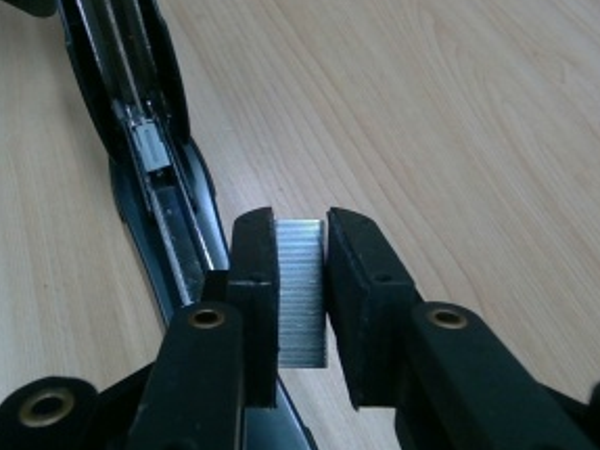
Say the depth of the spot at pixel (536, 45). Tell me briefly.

Estimated at 342 mm.

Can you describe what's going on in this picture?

A black two-fingered gripper is holding a strip of silver staples upright between its jaws. Behind it, an opened dark stapler lies on a light wood-grain surface with its metal track exposed.

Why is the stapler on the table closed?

It isn't closed; the stapler is open, with its inner track showing.

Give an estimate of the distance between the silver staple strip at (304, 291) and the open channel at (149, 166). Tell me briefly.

Around 142 mm, point to point.

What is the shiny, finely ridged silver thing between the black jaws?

A strip of staples

